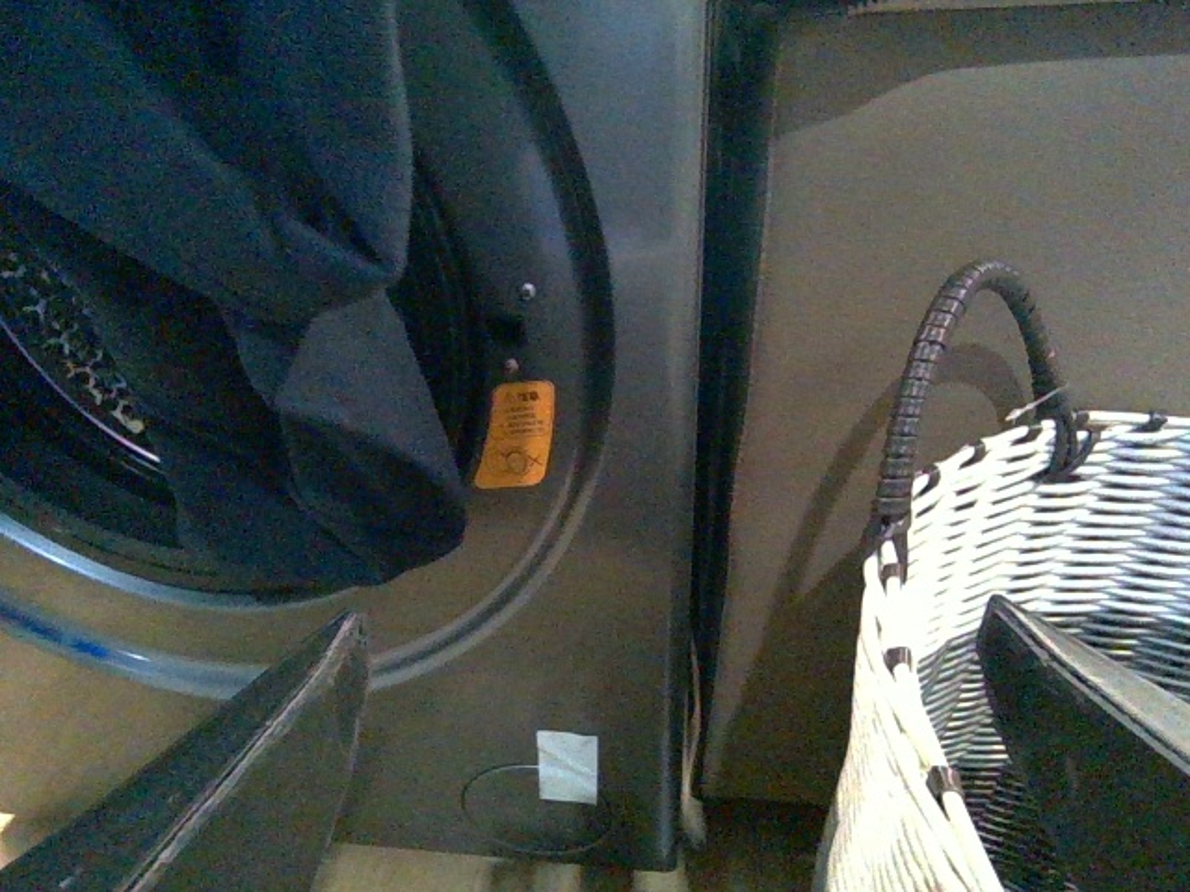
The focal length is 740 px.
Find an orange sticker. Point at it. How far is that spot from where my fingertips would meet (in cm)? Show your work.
Where the fingertips would meet: pixel (653, 621), depth ≈ 10.0 cm
Orange sticker: pixel (517, 441), depth ≈ 37.3 cm
Forward = object depth - fingertip depth = 37.3 - 10.0 = 27.3 cm
Right of the fingertips ≈ -4.7 cm
Down from the fingertips ≈ -2.9 cm
Distance = sqrt(forward^2 + right^2 + down^2) = sqrt(27.3^2 + (-4.7)^2 + (-2.9)^2) = 27.9 cm
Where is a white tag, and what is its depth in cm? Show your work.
Position in the image: (568, 757)
Edge pixels: (538, 767), (597, 767)
Size in pixels = 597 - 538 = 59 px
Real size ≈ 4.2 cm
Distance from the camera = focal length * real size / size in pixels = 740 * 4.2 / 59 = 52.7 cm
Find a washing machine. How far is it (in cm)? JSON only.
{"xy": [527, 720], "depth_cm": 48.3}
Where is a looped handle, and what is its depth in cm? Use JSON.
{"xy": [997, 277], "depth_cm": 27.4}
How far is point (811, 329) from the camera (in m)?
0.348
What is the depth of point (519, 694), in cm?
47.0
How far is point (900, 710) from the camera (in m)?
0.192
